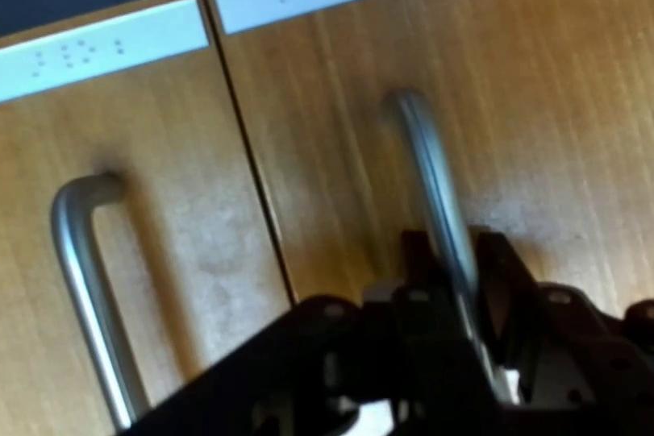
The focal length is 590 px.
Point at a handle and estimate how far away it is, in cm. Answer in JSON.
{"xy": [90, 192], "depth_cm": 15.7}
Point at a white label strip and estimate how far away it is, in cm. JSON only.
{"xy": [159, 32], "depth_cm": 17.6}
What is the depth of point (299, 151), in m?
0.172
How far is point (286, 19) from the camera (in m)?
0.170
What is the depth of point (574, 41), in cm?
16.8
